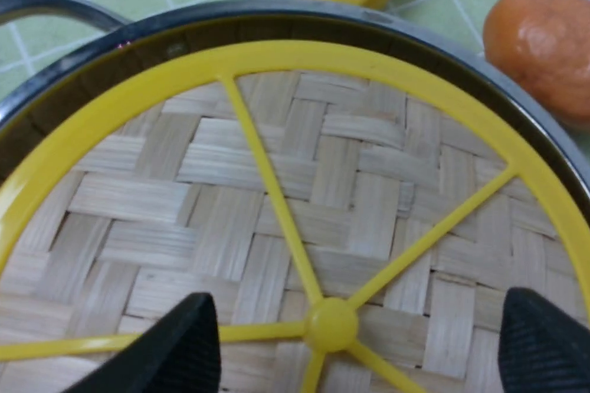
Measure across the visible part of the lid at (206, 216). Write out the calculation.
Real span: about 18.7 cm
Edge pixels: (4, 217), (581, 215)
Span in the image = sqrt((581 - 4)^2 + (217 - 215)^2) = 577 px
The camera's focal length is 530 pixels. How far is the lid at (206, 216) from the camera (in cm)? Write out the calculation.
Depth = focal length * real span / span in the image = 530 * 18.7 / 577 = 17.2 cm
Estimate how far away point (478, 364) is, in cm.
15.3
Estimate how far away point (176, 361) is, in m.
0.092
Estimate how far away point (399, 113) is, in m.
0.190
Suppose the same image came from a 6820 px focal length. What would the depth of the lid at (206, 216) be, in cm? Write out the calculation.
Depth = focal length * real span / span in the image = 6820 * 18.7 / 577 = 221.0 cm
